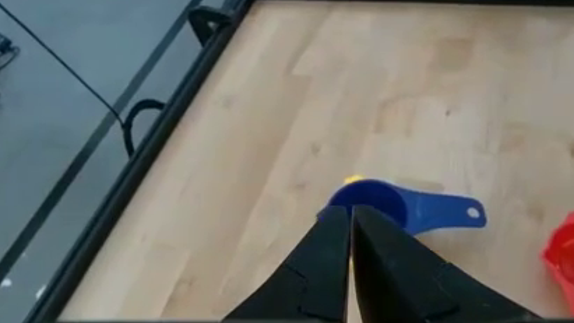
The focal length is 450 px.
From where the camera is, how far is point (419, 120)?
1.673 feet

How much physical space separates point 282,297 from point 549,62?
55.5cm

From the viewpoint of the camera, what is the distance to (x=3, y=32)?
110.33 inches

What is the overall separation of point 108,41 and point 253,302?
2.635 meters

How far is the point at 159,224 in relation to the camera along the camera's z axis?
0.527 meters

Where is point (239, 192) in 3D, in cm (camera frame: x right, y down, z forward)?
(-5.3, 3.5, 52.2)

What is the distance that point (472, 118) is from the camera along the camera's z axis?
0.491 m

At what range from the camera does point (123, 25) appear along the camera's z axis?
97.39 inches

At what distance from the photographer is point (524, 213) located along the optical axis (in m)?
0.416

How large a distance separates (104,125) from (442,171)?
6.110 ft

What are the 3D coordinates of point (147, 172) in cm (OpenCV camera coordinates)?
(-17.4, 1.4, 57.8)

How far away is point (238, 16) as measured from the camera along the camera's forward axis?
0.698 metres

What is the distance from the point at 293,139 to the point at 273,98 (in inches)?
3.10

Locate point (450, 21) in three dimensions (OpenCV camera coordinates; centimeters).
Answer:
(21.9, -18.7, 58.7)

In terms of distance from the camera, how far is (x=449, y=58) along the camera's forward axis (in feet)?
1.807

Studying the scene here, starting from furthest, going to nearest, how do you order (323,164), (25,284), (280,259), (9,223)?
(9,223)
(25,284)
(323,164)
(280,259)

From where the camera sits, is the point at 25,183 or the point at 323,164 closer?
the point at 323,164

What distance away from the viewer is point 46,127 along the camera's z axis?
2.146 m

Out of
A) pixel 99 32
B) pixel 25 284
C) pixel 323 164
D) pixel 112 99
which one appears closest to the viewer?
pixel 323 164

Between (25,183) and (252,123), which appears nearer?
(252,123)

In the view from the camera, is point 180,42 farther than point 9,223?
Yes

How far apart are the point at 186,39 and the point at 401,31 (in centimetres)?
182.3

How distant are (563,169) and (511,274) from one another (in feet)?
0.406
